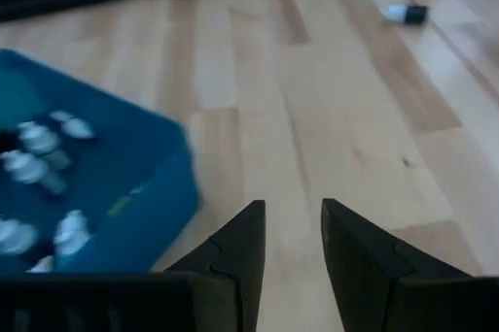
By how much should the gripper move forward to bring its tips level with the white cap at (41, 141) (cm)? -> 14.5 cm.
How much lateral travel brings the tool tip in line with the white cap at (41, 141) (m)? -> Left 0.193 m.
